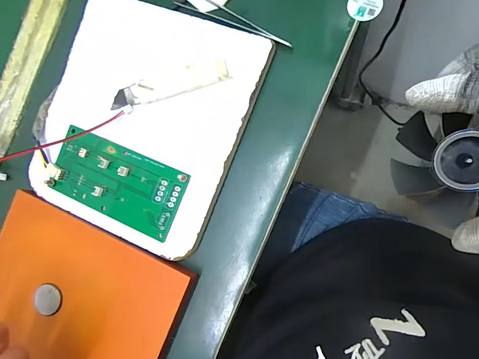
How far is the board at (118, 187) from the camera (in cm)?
29.3
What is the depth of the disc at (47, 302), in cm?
29.6
